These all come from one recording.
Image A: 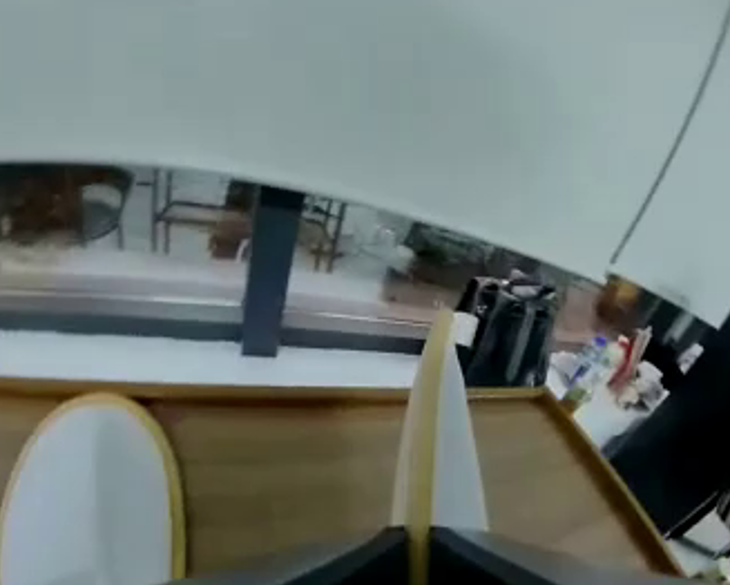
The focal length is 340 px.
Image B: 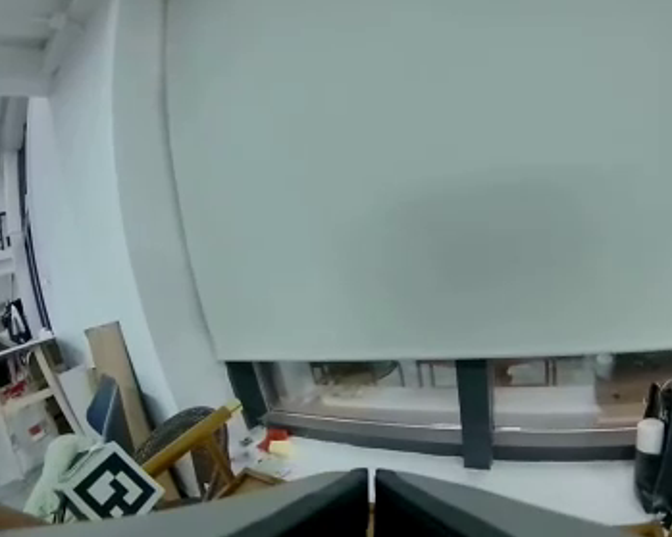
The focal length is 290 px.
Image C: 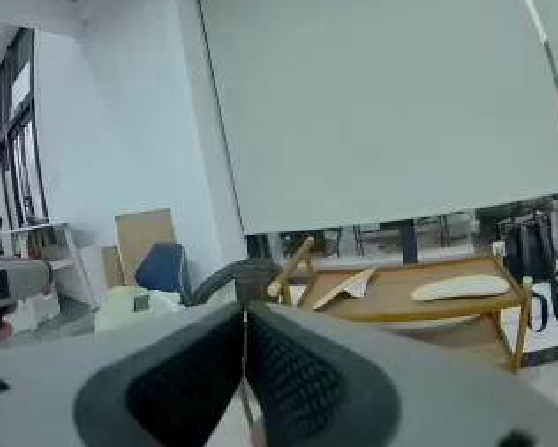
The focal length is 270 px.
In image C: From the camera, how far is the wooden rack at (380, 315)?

73.8 cm

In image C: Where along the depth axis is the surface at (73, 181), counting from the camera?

199.4 cm

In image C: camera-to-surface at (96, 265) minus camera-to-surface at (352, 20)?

80.3 cm

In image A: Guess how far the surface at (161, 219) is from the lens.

80.9 cm

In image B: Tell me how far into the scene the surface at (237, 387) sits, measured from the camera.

111.7 cm

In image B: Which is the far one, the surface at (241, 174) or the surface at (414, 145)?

the surface at (241, 174)

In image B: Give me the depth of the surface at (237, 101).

84.3 cm

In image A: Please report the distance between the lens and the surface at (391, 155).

55.3 cm

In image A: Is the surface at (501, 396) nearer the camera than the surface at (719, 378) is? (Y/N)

Y

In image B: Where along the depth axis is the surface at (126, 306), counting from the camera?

98.1 cm

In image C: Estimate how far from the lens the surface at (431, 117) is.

110.2 cm

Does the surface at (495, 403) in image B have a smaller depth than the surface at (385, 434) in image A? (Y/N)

N

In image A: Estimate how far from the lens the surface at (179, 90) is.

42.7 cm

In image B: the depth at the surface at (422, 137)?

59.3 cm

